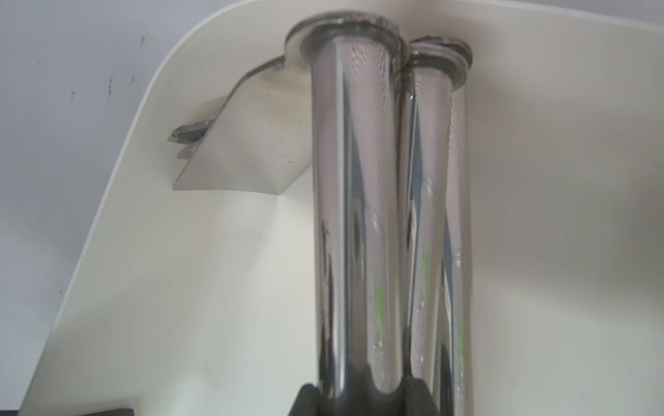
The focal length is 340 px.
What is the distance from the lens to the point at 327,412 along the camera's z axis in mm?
78

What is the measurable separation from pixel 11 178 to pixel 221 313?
0.769ft

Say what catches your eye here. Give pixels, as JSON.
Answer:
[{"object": "hoe", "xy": [349, 201]}]

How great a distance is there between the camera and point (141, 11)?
0.279 m

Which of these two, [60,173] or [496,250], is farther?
[60,173]

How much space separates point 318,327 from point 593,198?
0.155 m

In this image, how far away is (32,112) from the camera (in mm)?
295

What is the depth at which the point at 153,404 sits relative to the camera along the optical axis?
0.206 metres

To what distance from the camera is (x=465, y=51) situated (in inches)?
4.39

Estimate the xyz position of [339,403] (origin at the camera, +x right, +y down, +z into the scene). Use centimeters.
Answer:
(0.2, 4.1, 7.7)

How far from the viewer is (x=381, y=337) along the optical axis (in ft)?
0.264

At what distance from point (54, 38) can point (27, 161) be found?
0.356ft

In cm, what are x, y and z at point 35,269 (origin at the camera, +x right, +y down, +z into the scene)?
(-22.7, 4.3, 26.0)

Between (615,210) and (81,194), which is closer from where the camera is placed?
(615,210)

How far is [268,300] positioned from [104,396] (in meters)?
0.097

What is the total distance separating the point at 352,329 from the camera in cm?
8.0

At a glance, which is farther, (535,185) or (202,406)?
(202,406)

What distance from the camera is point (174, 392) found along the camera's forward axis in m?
0.207
